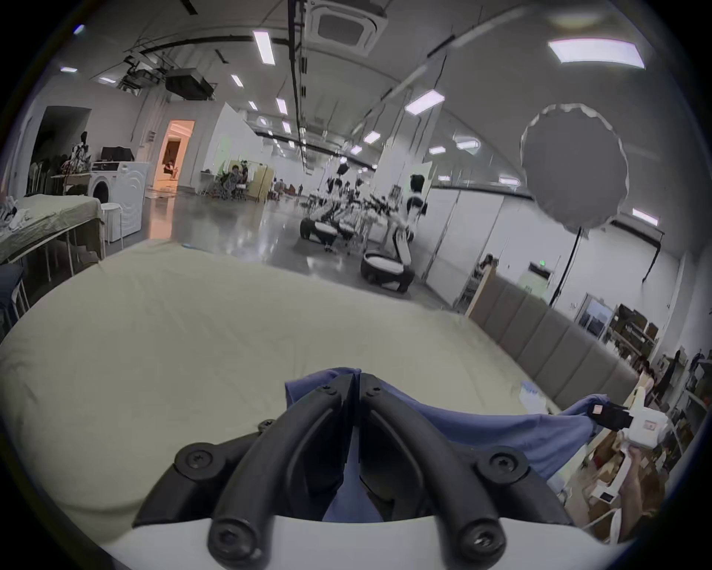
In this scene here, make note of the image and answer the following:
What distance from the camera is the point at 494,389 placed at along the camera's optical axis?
622 mm

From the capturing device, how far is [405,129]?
16.755 ft

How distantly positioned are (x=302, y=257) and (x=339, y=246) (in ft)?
4.925

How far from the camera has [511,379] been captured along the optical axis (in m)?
0.710

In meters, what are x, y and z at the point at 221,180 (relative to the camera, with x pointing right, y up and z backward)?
(-4.234, 3.302, -5.203)

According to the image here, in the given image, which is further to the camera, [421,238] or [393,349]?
[421,238]

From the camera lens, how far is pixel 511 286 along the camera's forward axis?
40.62 inches

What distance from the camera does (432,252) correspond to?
3658mm

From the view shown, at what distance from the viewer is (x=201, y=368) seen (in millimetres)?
340

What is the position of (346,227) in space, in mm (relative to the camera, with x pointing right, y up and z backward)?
(-239, 1483, -5177)

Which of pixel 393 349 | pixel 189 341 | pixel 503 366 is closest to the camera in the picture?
pixel 189 341

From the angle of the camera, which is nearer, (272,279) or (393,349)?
(393,349)

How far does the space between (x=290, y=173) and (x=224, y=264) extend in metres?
8.069

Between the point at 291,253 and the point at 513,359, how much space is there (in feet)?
9.417

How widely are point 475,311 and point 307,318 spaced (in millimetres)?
1124

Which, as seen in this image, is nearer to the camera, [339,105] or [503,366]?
[503,366]

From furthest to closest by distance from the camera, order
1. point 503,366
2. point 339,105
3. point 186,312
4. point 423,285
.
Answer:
point 339,105 → point 423,285 → point 503,366 → point 186,312

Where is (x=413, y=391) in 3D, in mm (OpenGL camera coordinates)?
(159, -292, -524)

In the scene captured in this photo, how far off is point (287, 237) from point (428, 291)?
2.720 metres

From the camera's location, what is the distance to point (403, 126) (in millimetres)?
5061

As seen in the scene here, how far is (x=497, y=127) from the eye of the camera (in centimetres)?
440.8

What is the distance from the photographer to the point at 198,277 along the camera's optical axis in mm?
631

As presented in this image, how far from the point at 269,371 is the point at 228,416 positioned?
0.150 meters
